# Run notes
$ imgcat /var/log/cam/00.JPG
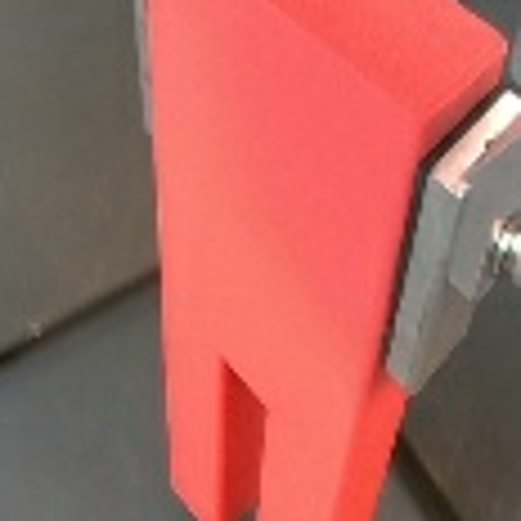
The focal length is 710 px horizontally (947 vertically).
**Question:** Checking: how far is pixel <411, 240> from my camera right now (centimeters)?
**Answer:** Approximately 12.1 cm.

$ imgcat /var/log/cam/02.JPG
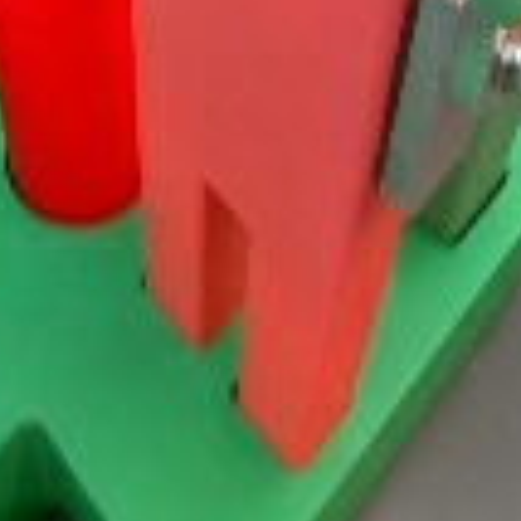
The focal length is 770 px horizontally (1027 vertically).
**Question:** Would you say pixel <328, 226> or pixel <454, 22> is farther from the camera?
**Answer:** Pixel <328, 226> sits farther back.

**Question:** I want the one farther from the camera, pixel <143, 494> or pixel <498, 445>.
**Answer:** Pixel <498, 445> is more distant.

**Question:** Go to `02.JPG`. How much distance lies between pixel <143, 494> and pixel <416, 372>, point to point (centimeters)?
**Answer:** My estimate is 8.3 cm.

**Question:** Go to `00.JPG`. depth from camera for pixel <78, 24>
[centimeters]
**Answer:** Depth: 28.8 cm.

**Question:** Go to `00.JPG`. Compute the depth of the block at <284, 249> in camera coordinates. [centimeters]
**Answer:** Roughly 14.0 cm.

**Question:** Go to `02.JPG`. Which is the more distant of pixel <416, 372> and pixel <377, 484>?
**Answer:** Pixel <377, 484>.

